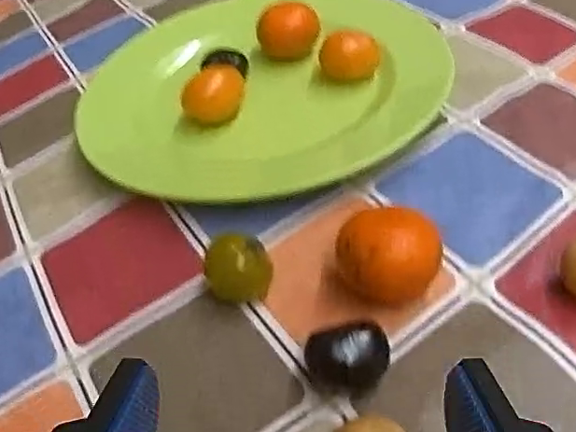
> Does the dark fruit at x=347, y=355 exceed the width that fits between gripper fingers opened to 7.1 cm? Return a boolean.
False
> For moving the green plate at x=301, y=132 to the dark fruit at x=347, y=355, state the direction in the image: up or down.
Down
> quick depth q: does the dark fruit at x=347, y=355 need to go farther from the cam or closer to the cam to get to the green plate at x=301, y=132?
Farther
